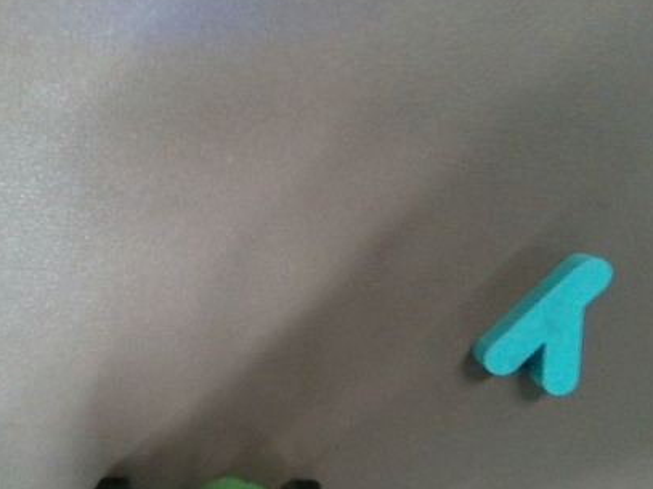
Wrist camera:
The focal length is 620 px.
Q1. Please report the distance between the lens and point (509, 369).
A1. 14.7 cm

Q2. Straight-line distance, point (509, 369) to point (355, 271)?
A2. 4.2 cm

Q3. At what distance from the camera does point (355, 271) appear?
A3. 14.6 cm

